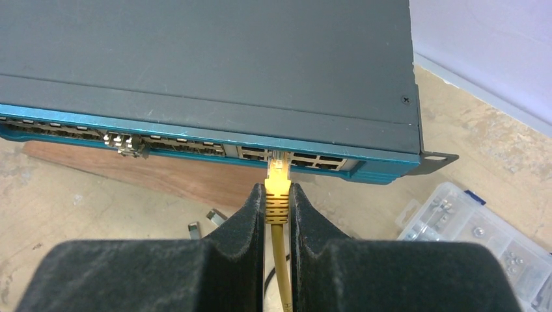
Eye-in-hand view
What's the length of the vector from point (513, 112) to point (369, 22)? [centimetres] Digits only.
41.6

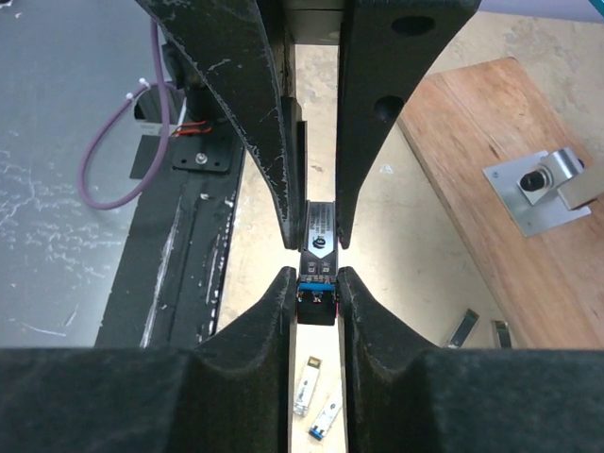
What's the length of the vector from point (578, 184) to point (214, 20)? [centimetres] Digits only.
45.1

